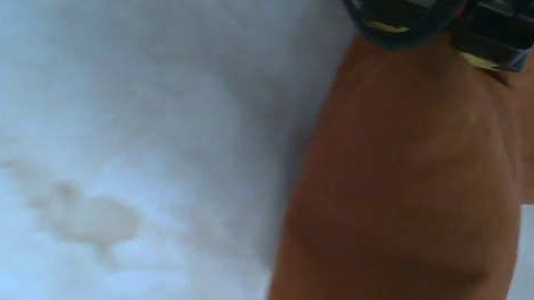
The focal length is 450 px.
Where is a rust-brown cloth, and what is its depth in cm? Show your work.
Position in the image: (429, 151)
Edge pixels: (304, 164), (515, 251)
Size in the image = √((515 − 304)² + (251 − 164)²) = 228 px
Real size ≈ 9.1 cm
Depth = focal length × real size ÷ size in the image = 450 × 9.1 ÷ 228 = 18.0 cm
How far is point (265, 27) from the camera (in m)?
0.224
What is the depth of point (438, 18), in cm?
12.5
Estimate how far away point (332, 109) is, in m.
0.207
